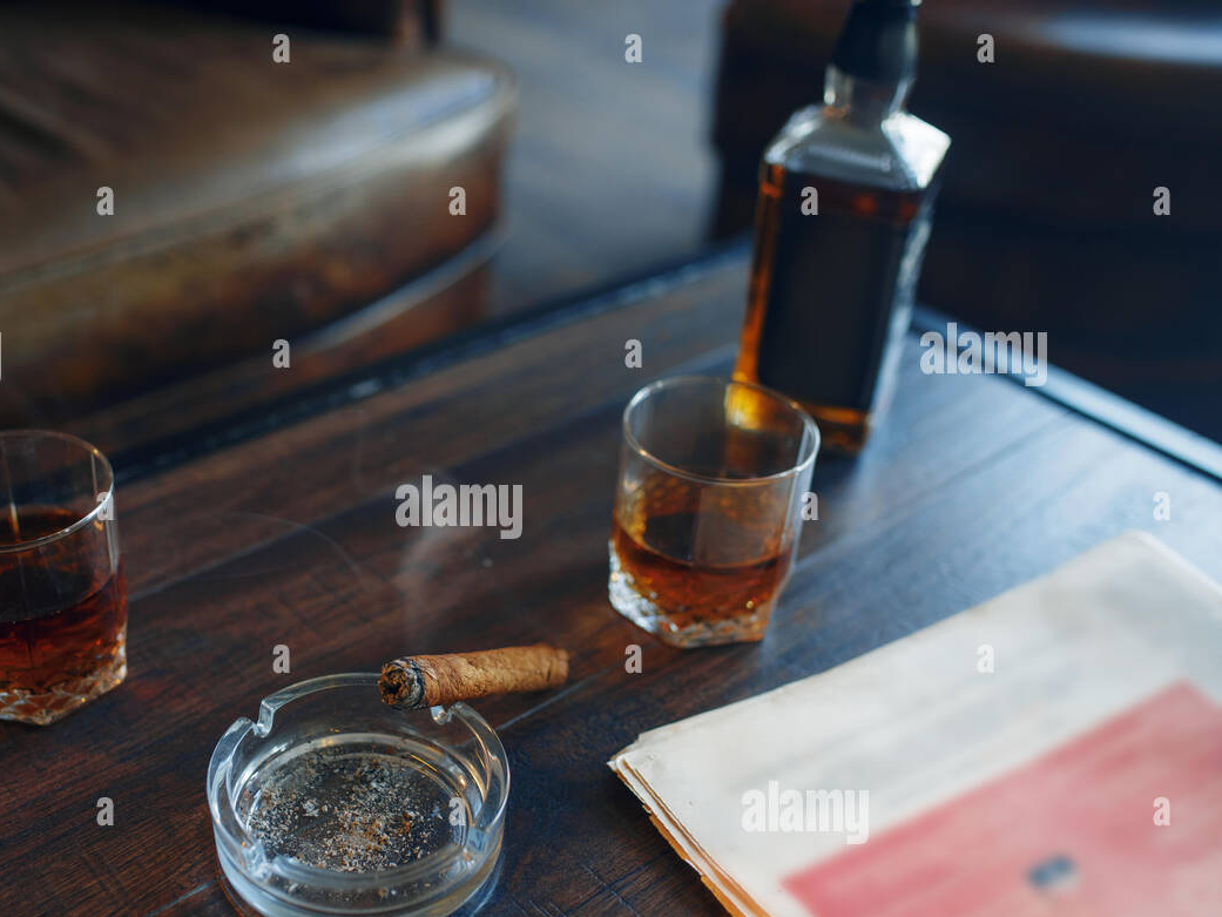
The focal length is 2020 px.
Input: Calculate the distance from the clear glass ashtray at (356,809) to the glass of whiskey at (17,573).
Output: ~147 mm
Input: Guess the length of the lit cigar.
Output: ~70 mm
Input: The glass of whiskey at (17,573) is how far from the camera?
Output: ~719 mm
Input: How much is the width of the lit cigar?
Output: ~16 mm
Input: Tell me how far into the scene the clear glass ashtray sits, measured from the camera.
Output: ~713 mm
